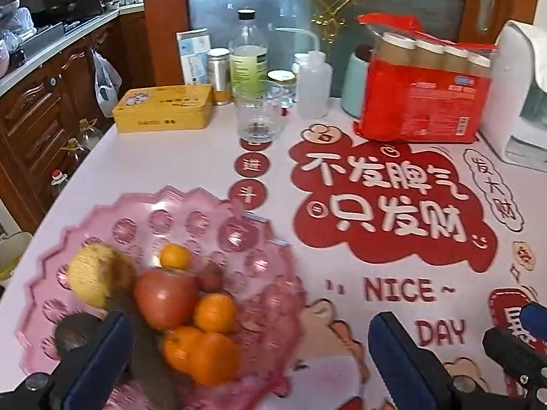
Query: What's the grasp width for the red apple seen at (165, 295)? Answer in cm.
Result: About 5.9cm
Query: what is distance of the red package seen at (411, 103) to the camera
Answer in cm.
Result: About 47.7cm
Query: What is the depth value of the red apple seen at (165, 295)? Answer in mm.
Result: About 285mm
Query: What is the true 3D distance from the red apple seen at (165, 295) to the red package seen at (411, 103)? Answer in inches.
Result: About 19.3in
